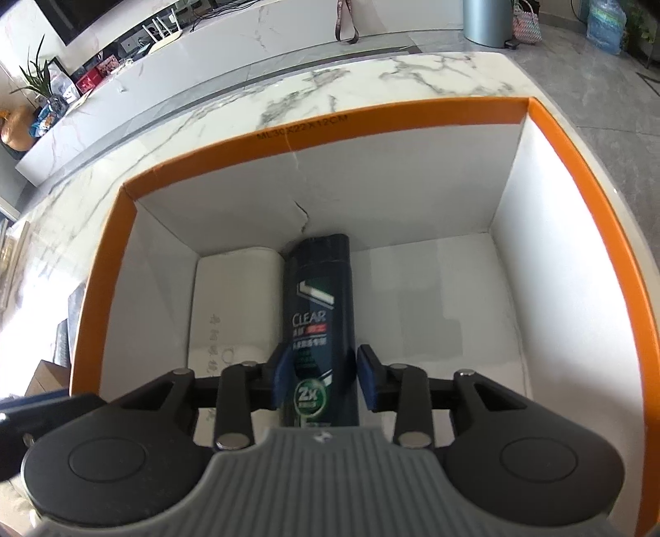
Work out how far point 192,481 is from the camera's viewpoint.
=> 4.3 cm
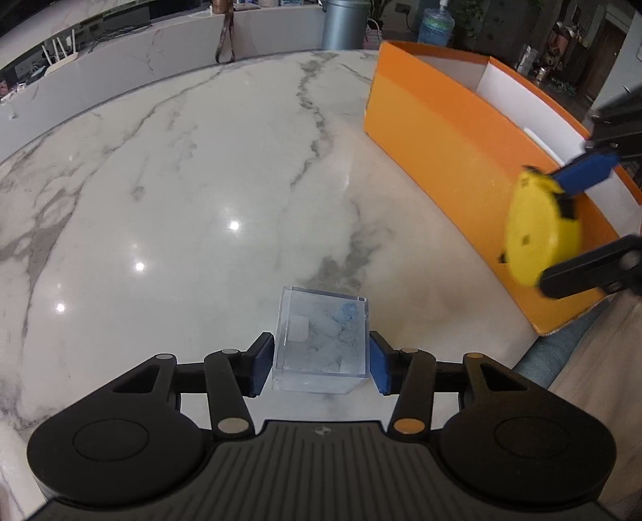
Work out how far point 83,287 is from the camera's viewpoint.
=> 18.7 cm
